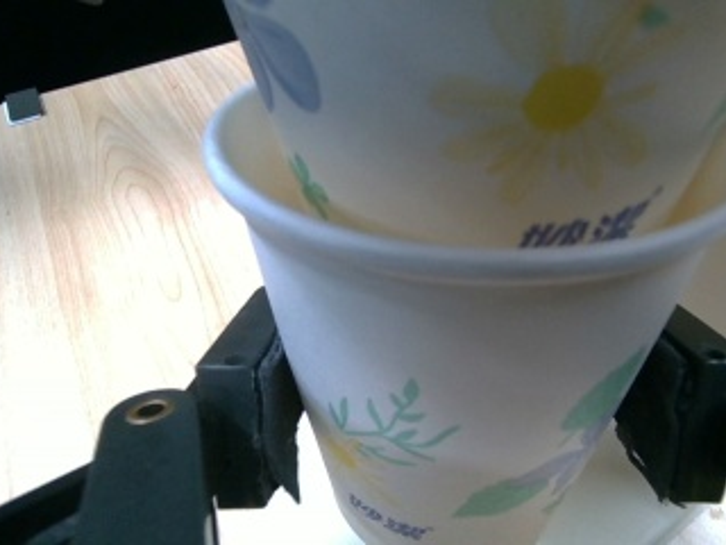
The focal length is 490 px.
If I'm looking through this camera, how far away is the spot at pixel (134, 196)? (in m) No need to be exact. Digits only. 0.28
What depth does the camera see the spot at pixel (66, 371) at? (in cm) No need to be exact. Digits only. 20
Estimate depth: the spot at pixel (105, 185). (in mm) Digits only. 295
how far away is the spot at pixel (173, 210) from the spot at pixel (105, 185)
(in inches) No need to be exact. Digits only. 2
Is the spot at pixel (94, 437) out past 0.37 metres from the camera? no
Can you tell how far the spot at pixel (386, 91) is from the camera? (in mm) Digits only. 40
